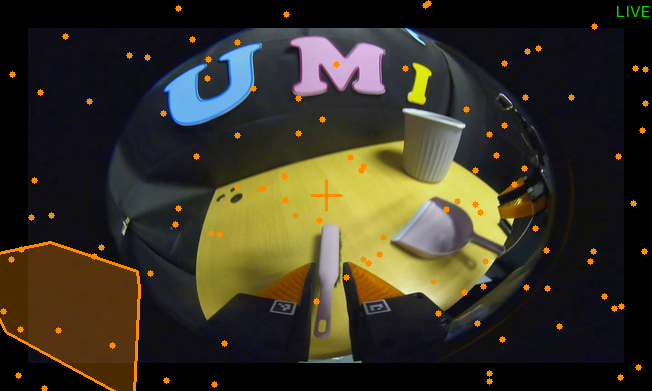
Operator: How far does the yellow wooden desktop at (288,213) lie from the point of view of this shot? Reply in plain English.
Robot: About 15.2 inches from the camera.
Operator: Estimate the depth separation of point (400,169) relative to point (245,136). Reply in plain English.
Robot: Roughly 3.5 inches farther from the camera.
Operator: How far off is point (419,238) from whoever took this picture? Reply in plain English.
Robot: It's 10.4 inches away.
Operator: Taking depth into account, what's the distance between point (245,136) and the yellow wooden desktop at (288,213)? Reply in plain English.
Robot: It's about 12.5 inches.
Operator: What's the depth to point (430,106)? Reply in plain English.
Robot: It's about 19.0 inches away.
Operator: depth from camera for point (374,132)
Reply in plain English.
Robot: 22.1 inches from the camera.
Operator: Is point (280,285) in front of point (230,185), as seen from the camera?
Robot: yes
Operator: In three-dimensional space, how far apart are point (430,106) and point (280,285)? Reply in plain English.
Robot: It comes to 37.0 inches.
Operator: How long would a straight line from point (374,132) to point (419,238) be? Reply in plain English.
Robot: The distance is about 20.3 inches.
